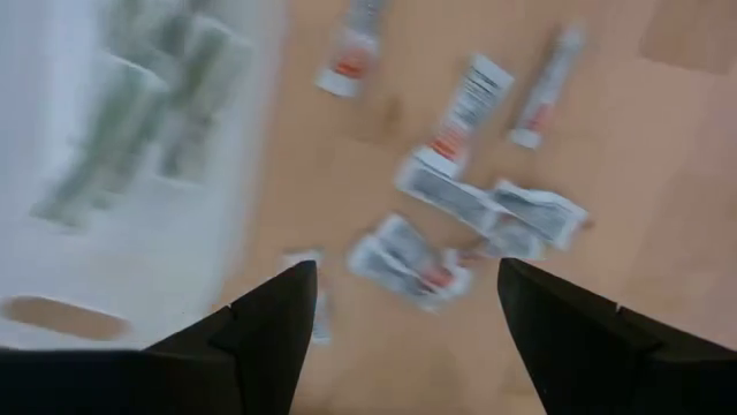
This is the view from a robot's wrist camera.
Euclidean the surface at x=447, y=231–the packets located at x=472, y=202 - 22 mm
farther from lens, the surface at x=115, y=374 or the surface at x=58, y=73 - the surface at x=58, y=73
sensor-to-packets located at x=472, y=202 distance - 214 mm
